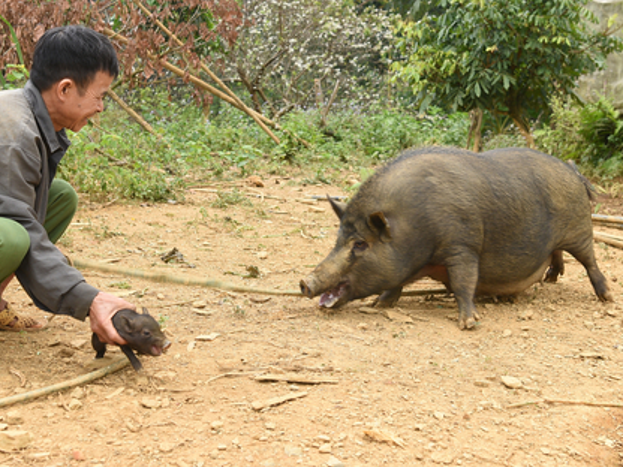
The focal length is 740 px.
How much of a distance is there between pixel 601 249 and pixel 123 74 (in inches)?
213

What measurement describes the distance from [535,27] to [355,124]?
4822 mm

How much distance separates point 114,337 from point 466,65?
8.36 metres

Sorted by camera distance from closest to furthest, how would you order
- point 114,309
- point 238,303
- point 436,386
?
point 114,309 < point 436,386 < point 238,303

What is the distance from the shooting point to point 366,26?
1588cm

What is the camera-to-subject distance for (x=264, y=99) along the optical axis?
551 inches

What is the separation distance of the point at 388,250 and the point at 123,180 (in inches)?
146

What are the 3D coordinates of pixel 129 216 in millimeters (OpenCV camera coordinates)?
(-1663, -156, 6649)

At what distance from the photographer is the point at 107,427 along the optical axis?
2.66 m

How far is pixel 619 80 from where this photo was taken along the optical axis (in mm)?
11039

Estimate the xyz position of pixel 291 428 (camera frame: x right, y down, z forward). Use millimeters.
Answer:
(-78, 727, 2784)

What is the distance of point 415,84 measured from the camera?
10.9 metres

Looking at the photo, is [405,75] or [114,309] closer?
[114,309]

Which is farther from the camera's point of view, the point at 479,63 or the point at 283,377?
the point at 479,63

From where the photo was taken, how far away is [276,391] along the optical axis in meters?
3.11

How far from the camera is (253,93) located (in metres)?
13.7

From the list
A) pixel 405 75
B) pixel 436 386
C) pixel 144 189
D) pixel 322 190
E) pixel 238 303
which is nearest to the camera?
pixel 436 386

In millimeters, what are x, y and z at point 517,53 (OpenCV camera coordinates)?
(2753, -2427, 10106)

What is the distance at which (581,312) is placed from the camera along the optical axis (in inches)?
187

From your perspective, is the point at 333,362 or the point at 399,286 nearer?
the point at 333,362

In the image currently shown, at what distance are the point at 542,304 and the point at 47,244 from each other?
3258 mm

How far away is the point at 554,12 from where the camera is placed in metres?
9.72

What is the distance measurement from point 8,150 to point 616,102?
32.6ft
